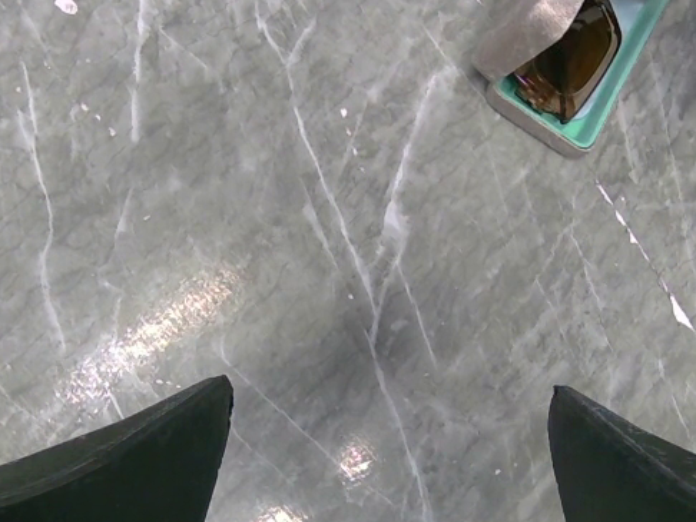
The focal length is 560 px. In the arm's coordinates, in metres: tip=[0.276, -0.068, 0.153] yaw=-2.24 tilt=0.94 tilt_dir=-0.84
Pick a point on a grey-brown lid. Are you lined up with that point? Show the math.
Grey-brown lid: pixel (527, 23)
Spot straight below the gripper: (337, 372)
Offset right in the picture ≈ 0.069 m
Offset up in the picture ≈ 0.150 m
Picture right, in the arm's axes = (cos(yaw), sin(yaw)) = (cos(-2.24), sin(-2.24)) = (-0.620, -0.784)
Picture up, in the arm's axes = (-sin(yaw), cos(yaw)) = (0.784, -0.620)
Move = offset right · picture right + offset up · picture up = 0.069 · (-0.620, -0.784) + 0.150 · (0.784, -0.620) = (0.075, -0.147) m
New position = tip + move = (0.276, -0.068) + (0.075, -0.147) = (0.351, -0.215) m
Distance to move = √(0.075² + (-0.147)²) = 0.165 m
Lined up (within 0.02 m)? 0.165 ≥ 0.02, so no
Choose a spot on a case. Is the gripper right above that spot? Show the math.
Case: pixel (606, 90)
Spot straight below the gripper: (337, 372)
Offset right in the picture ≈ 0.146 m
Offset up in the picture ≈ 0.159 m
Picture right, in the arm's axes = (cos(yaw), sin(yaw)) = (cos(-2.24), sin(-2.24)) = (-0.620, -0.784)
Picture up, in the arm's axes = (-sin(yaw), cos(yaw)) = (0.784, -0.620)
Move = offset right · picture right + offset up · picture up = 0.146 · (-0.620, -0.784) + 0.159 · (0.784, -0.620) = (0.034, -0.213) m
New position = tip + move = (0.276, -0.068) + (0.034, -0.213) = (0.310, -0.281) m
Distance to move = √(0.034² + (-0.213)²) = 0.216 m
Lined up (within 0.02 m)? 0.216 ≥ 0.02, so no
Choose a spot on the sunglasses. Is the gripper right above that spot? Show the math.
Sunglasses: pixel (573, 62)
Spot straight below the gripper: (337, 372)
Offset right in the picture ≈ 0.120 m
Offset up in the picture ≈ 0.168 m
Picture right, in the arm's axes = (cos(yaw), sin(yaw)) = (cos(-2.24), sin(-2.24)) = (-0.620, -0.784)
Picture up, in the arm's axes = (-sin(yaw), cos(yaw)) = (0.784, -0.620)
Move = offset right · picture right + offset up · picture up = 0.120 · (-0.620, -0.784) + 0.168 · (0.784, -0.620) = (0.057, -0.198) m
New position = tip + move = (0.276, -0.068) + (0.057, -0.198) = (0.333, -0.266) m
Distance to move = √(0.057² + (-0.198)²) = 0.206 m
Lined up (within 0.02 m)? 0.206 ≥ 0.02, so no
